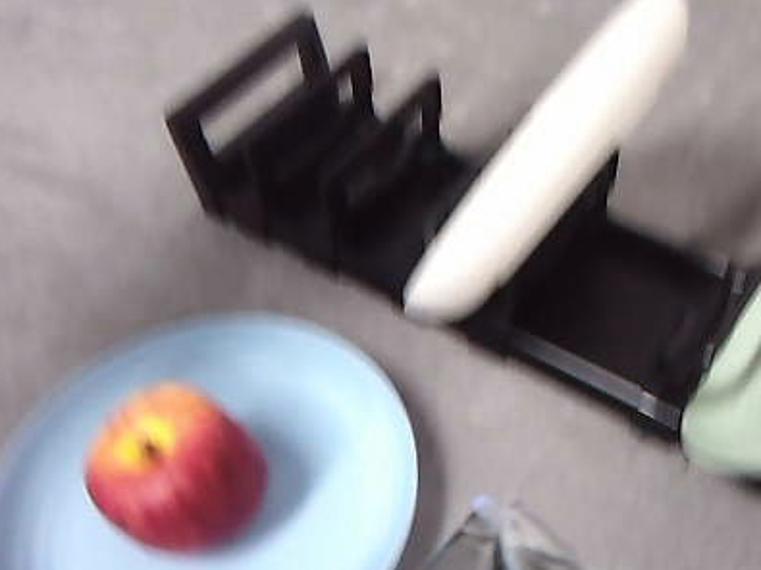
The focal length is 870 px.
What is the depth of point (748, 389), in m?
0.432
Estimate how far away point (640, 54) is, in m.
0.334
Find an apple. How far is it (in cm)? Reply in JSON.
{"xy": [178, 472], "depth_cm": 36.3}
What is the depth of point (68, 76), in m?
0.627
